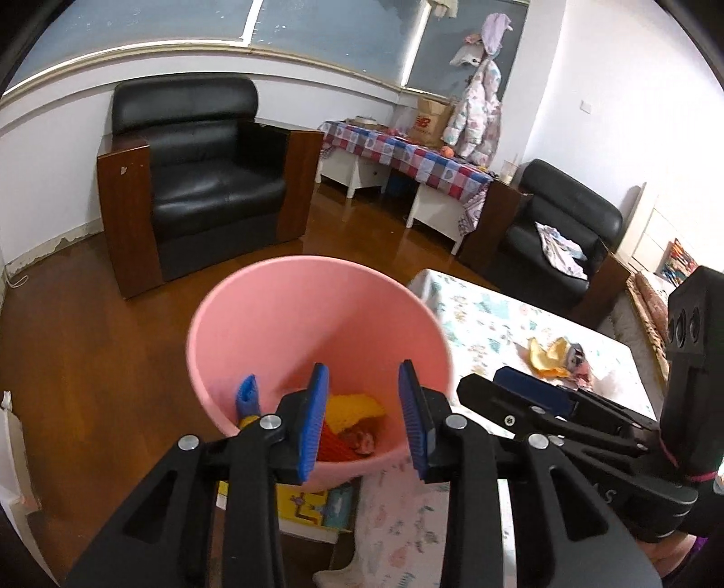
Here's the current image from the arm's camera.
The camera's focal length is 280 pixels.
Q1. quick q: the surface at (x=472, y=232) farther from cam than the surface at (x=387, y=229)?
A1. No.

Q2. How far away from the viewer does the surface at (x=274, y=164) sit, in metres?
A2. Roughly 1.01 m.

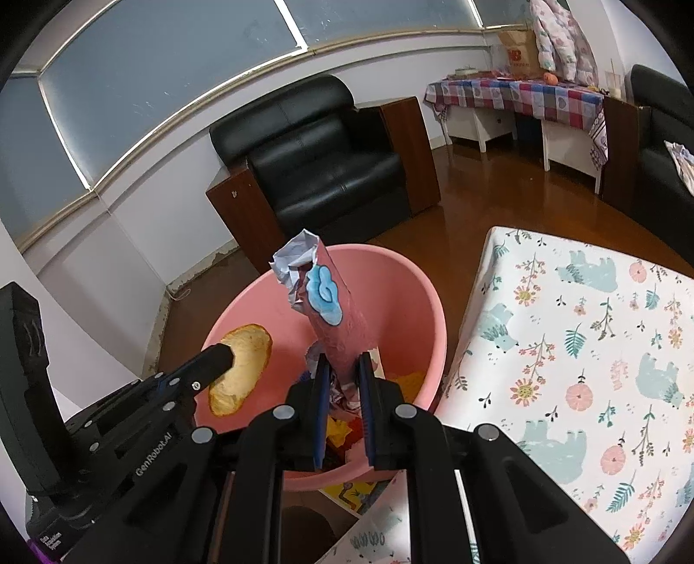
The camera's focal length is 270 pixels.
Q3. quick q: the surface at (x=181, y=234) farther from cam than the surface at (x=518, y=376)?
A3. Yes.

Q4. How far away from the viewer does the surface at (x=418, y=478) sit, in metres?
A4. Roughly 0.05 m.

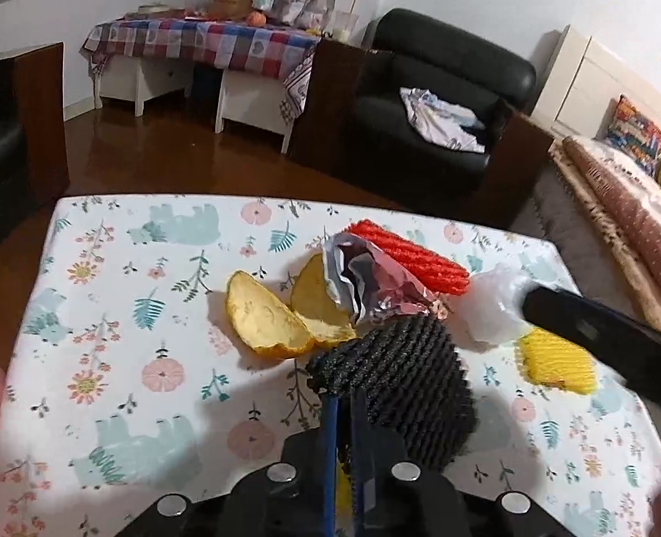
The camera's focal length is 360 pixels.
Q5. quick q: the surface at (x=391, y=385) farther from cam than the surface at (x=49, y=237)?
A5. No.

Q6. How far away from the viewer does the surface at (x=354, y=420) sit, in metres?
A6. Roughly 0.10 m.

